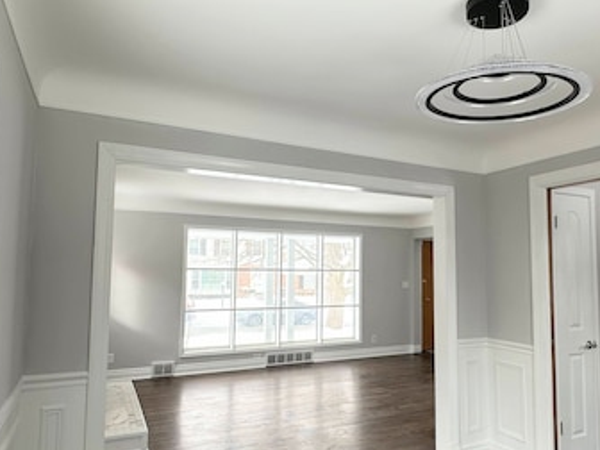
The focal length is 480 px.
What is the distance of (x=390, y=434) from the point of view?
13.5ft

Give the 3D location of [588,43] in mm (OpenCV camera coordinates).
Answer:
(1270, -792, 1997)

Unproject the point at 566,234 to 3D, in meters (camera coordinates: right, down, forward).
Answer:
(2.05, 0.08, 3.45)

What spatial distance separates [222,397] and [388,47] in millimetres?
4602

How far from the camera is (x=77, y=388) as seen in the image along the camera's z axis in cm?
249

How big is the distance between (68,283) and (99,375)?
50 centimetres

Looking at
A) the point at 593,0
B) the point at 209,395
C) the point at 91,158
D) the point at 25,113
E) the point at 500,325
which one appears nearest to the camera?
the point at 593,0

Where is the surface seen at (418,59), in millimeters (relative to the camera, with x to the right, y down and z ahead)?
(575, -781, 2242)

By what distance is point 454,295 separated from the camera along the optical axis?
11.6 feet

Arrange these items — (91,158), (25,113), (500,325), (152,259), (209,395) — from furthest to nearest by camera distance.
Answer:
(152,259)
(209,395)
(500,325)
(91,158)
(25,113)

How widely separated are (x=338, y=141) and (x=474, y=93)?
1444 millimetres

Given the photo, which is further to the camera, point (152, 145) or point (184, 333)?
point (184, 333)

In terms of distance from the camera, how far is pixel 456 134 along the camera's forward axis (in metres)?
3.41

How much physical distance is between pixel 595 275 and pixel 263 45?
3036 mm

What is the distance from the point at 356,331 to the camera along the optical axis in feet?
26.0

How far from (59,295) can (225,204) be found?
4611 millimetres

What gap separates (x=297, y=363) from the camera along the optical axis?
736 cm

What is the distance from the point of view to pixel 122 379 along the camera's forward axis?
6.16 meters

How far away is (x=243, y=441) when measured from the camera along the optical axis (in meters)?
4.07

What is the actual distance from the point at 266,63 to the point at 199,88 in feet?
1.72

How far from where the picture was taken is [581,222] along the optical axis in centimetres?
354

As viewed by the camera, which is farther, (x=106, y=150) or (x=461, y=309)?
(x=461, y=309)

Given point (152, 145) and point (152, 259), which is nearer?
point (152, 145)
